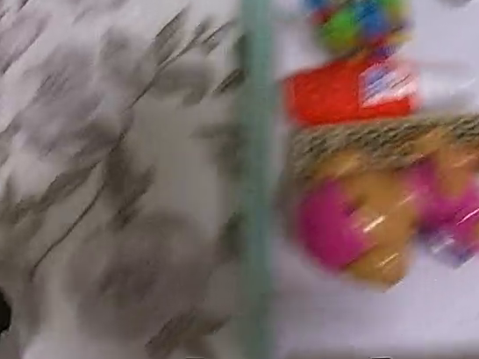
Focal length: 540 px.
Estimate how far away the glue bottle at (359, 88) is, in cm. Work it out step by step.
Physical size ≈ 7.5 cm
Edge pixels: (283, 97), (472, 77)
Size in pixels = √((472 - 283)² + (97 - 77)²) = 190 px
Distance from the camera = focal length × physical size / size in pixels = 540 × 7.5 / 190 = 21.3 cm
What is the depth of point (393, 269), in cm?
16.7
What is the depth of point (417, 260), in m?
0.195
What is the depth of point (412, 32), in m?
0.224
